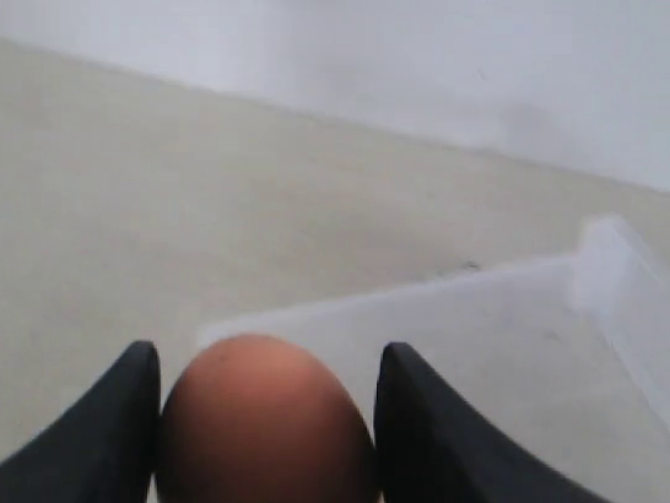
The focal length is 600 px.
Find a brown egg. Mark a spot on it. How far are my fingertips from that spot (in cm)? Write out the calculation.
Where the fingertips would meet: pixel (272, 385), depth ≈ 12.0 cm
Brown egg: pixel (268, 455), depth ≈ 9.3 cm
Ahead = object depth - fingertip depth = 9.3 - 12.0 = -2.7 cm
Right of the fingertips ≈ -0.1 cm
Down from the fingertips ≈ 0.3 cm
Total distance = √(ahead² + right² + down²) = √((-2.7)² + (-0.1)² + 0.3²) = 2.7 cm
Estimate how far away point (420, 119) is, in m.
0.506
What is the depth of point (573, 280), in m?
0.391
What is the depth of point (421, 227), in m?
0.456
